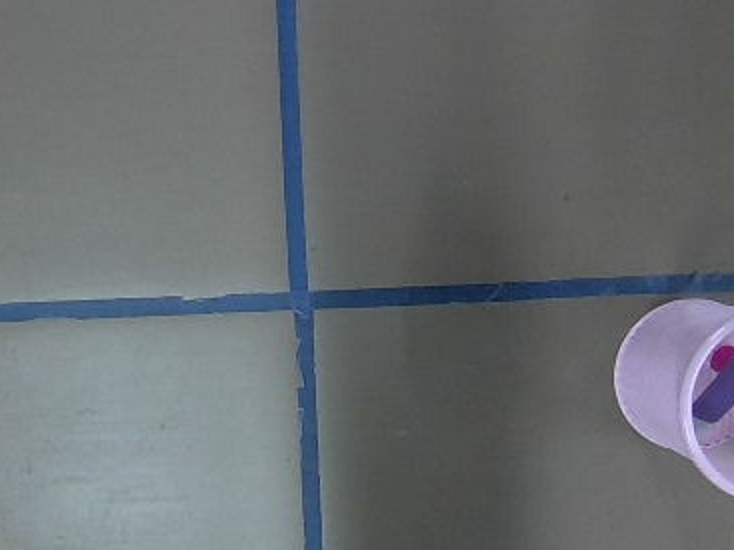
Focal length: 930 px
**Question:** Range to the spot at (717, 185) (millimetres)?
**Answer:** 509 mm.

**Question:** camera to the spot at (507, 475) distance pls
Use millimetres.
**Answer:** 506 mm.

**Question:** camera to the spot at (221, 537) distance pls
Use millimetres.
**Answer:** 496 mm.

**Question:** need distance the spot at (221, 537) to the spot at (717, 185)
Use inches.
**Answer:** 12.9 in.

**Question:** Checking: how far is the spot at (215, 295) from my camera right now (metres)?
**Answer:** 0.492 m.

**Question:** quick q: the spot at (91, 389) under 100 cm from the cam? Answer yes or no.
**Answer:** Yes.

